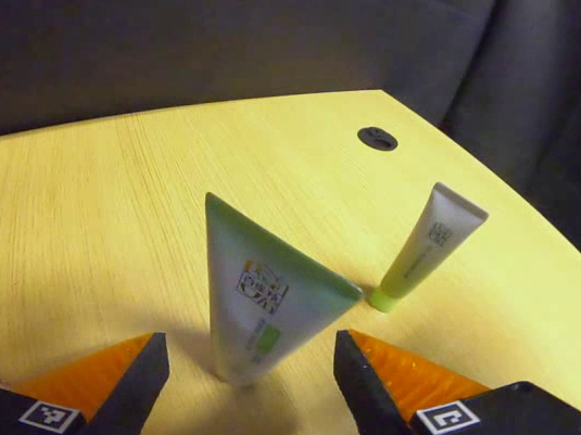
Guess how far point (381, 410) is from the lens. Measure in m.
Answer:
0.093 m
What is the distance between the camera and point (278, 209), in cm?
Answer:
33.1 cm
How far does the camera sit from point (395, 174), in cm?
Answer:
41.8 cm
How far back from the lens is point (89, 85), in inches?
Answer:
11.4 in
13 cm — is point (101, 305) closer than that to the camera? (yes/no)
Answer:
no
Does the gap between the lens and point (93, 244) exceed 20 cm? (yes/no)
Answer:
yes
